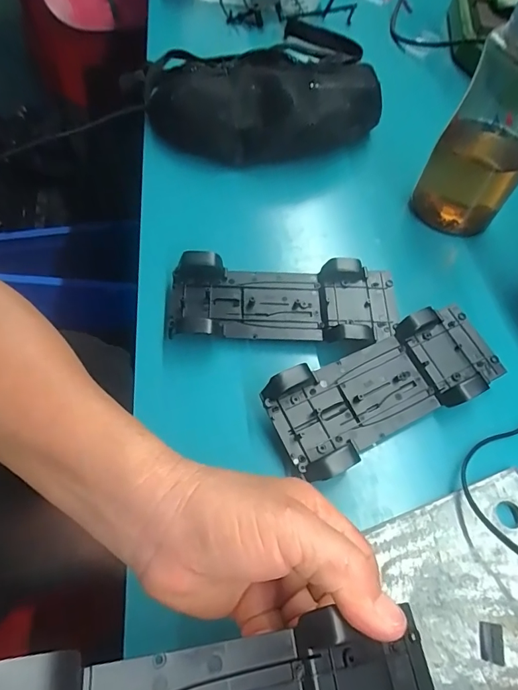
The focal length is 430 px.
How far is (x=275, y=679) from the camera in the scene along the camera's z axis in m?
0.169

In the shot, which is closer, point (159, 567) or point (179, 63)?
point (159, 567)

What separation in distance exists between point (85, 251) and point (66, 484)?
88.9 cm

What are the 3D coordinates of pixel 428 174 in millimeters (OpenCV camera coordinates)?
(180, -182, 459)

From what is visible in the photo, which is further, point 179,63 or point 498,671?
point 179,63

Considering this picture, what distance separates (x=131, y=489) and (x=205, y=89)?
0.431 m

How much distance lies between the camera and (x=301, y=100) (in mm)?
457

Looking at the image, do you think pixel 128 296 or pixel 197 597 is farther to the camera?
pixel 128 296

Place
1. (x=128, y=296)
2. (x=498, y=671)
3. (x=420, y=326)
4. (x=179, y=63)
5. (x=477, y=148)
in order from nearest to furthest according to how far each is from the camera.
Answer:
(x=498, y=671) < (x=420, y=326) < (x=477, y=148) < (x=179, y=63) < (x=128, y=296)

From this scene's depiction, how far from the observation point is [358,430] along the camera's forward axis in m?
0.323

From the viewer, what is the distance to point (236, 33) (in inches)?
25.68

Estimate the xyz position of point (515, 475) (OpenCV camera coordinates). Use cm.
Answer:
(19.1, 9.7, 32.0)

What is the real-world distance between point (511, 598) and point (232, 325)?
0.271 metres

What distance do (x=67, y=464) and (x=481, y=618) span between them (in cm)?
26.5

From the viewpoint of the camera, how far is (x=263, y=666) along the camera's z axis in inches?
6.65

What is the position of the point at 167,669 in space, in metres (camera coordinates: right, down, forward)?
(-0.033, 0.115, 0.153)

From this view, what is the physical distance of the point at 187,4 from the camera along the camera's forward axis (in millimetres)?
680

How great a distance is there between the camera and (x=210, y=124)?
18.03 inches

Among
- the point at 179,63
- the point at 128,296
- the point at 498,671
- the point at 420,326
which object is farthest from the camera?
the point at 128,296

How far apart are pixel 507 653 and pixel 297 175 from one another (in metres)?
0.468

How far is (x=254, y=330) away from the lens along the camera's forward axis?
365mm

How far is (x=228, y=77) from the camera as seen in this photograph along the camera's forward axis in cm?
46.1

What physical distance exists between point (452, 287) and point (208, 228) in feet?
0.895
